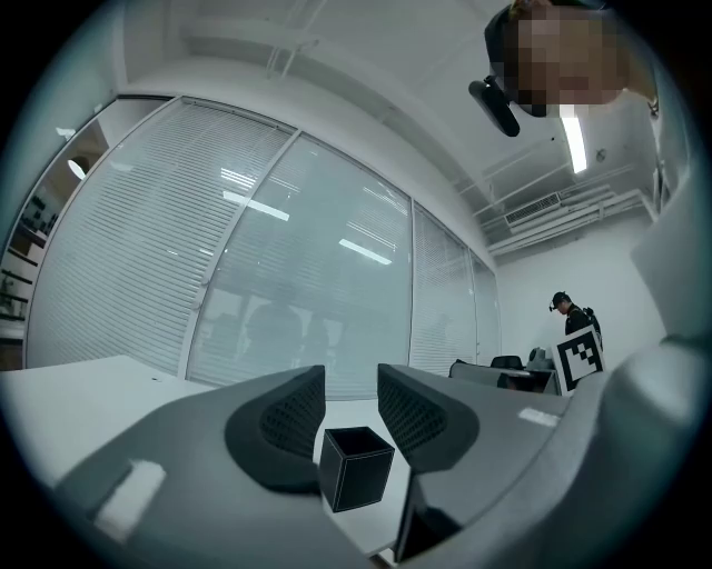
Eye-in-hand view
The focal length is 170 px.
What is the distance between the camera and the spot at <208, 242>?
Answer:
21.4 inches
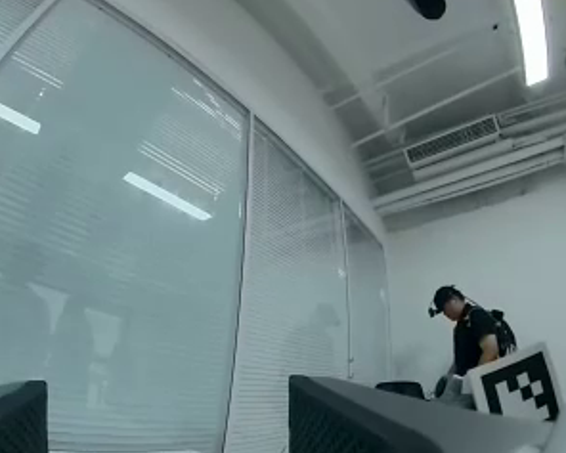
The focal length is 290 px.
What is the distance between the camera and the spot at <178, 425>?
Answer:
28.4 inches
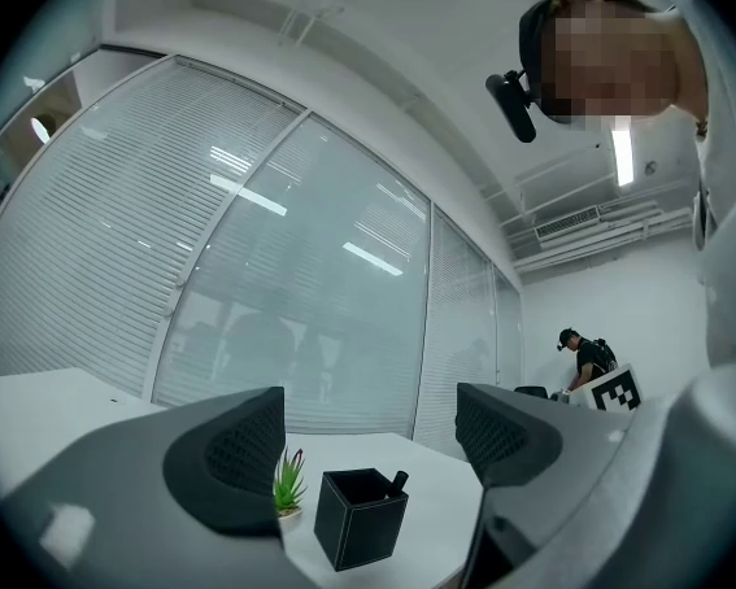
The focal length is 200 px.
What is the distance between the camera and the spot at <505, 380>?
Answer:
65.6 inches
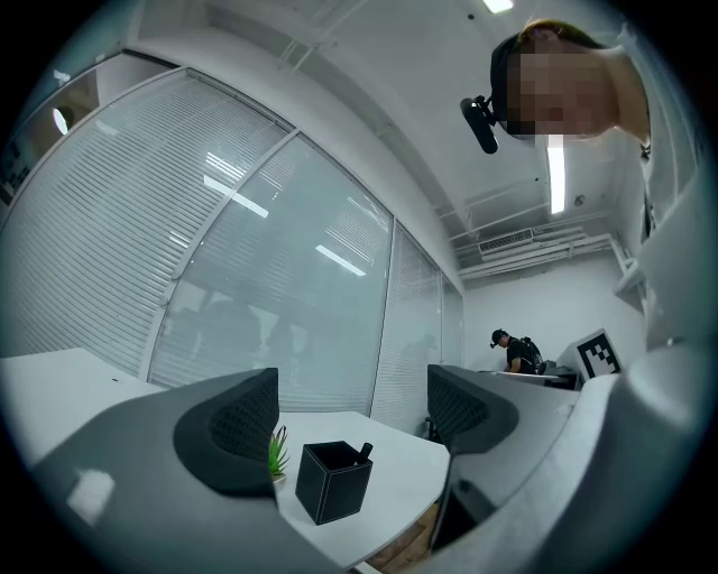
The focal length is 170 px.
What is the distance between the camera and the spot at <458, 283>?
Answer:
107.4 inches
